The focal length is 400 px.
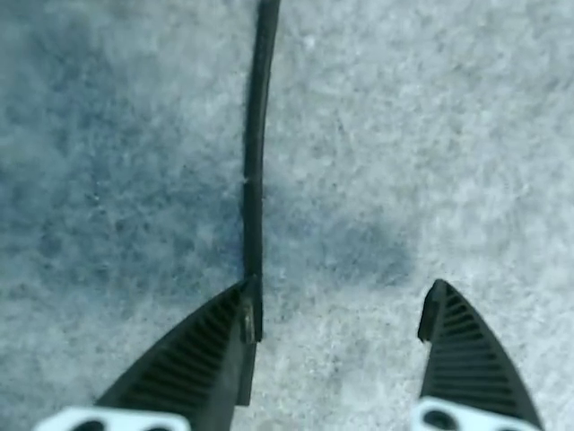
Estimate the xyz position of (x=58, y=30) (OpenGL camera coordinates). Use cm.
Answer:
(-6.9, 5.3, -11.6)

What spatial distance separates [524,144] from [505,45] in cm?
3.1

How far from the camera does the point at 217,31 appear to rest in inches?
4.68

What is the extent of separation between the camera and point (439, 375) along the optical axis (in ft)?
0.285

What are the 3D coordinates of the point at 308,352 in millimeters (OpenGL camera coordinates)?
(3, -45, -132)

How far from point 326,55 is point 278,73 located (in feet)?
0.051

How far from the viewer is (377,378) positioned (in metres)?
0.135

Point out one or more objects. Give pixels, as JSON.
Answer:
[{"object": "black cord", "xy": [255, 179]}]

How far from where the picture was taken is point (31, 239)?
0.122 m

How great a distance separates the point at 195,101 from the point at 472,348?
10.0cm

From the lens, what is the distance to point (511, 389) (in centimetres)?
8.0

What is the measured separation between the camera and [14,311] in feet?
0.406

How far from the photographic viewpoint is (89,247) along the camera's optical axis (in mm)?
123

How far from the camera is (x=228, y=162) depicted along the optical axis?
0.123 meters

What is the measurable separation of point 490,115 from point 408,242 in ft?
0.155
